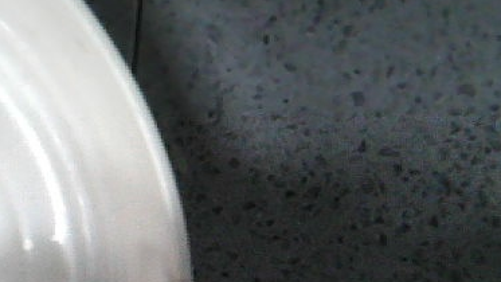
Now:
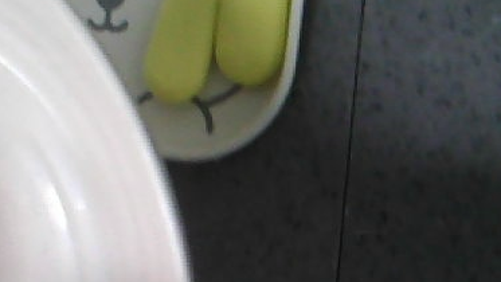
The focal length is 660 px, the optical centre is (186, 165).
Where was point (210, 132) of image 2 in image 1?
out of view
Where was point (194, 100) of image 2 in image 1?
out of view
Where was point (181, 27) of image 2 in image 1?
out of view
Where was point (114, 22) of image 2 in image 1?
out of view
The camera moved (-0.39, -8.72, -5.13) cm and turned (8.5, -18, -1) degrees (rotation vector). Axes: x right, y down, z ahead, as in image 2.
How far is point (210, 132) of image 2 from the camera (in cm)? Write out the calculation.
Same point in image 1: out of view, so can't triangulate
Depth by eye ≈ 21.4 cm
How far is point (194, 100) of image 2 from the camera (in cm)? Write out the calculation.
Same point in image 1: out of view, so can't triangulate
Depth by eye ≈ 22.0 cm
